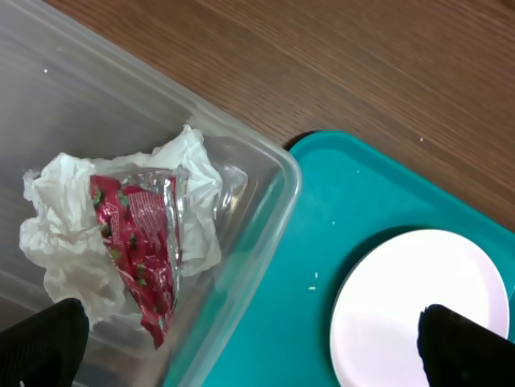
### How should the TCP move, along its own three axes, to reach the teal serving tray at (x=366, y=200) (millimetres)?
Move 106 mm right, 77 mm down and 223 mm forward.

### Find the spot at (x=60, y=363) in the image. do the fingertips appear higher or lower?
In the image, the fingertips appear higher than the spot at (x=60, y=363).

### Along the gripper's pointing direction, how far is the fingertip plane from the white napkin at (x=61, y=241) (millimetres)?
136 mm along the approach axis.

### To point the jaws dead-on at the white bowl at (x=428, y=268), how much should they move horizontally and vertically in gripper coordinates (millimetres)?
Aligning the claw with the white bowl at (x=428, y=268) in the gripper's own frame takes 170 mm right and 141 mm down.

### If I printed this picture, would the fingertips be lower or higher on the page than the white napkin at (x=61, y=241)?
The fingertips are lower in the picture.

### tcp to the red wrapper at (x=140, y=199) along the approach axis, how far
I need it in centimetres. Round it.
Around 14 cm forward.

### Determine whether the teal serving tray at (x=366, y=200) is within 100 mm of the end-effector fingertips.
no

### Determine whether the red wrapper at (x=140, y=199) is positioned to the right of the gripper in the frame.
no

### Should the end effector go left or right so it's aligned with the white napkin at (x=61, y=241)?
Left, that's it.

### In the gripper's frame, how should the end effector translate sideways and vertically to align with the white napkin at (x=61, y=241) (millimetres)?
The alignment correction needed for the white napkin at (x=61, y=241) in the gripper's own frame is 137 mm left and 66 mm down.

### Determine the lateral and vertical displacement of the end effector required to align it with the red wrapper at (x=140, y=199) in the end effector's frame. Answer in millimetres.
In gripper coordinates, pointing the fingers straight at the red wrapper at (x=140, y=199) calls for a shift of 77 mm left and 35 mm down.

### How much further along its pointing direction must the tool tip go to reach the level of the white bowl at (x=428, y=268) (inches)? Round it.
The white bowl at (x=428, y=268): 8 in.

